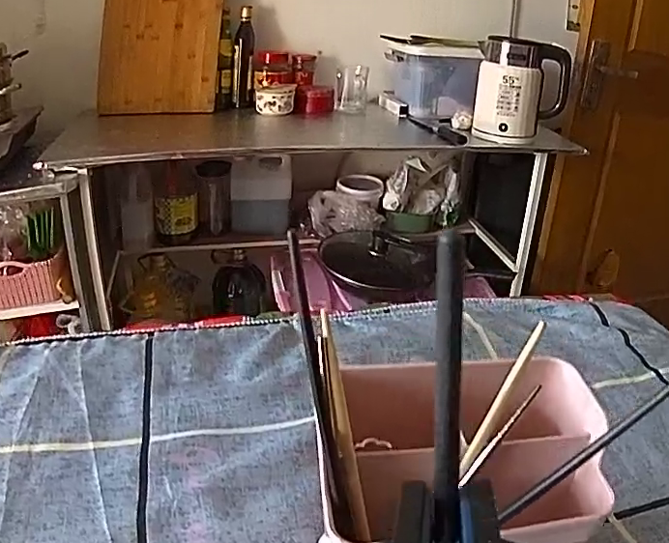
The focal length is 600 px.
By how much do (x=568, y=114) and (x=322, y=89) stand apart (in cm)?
62.0

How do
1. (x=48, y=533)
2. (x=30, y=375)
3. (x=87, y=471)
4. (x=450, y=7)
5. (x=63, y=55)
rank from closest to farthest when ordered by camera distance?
1. (x=48, y=533)
2. (x=87, y=471)
3. (x=30, y=375)
4. (x=63, y=55)
5. (x=450, y=7)

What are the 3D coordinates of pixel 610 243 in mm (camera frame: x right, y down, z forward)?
(781, -93, 1573)

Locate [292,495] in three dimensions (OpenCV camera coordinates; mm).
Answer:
(-33, 154, 394)

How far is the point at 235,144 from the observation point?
1161 mm

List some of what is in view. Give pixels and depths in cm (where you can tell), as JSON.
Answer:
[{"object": "pink utensil holder", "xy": [533, 421]}, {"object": "slanting black chopstick", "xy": [594, 445]}, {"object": "upright black chopstick", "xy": [447, 357]}, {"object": "blue checked tablecloth", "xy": [63, 502], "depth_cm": 38.0}]

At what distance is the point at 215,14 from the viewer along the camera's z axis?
4.463 feet

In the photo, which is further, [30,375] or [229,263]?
[229,263]

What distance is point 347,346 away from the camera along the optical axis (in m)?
0.560

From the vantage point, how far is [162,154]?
1.109 m

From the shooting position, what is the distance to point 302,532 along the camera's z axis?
1.211ft

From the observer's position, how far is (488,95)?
48.78 inches

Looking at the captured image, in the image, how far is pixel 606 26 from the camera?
1.267 m

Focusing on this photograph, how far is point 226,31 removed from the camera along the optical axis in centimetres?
142.2

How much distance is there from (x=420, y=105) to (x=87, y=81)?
864mm

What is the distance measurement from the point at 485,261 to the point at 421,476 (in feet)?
4.431

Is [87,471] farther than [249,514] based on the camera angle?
Yes

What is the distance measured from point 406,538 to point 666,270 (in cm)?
188.8
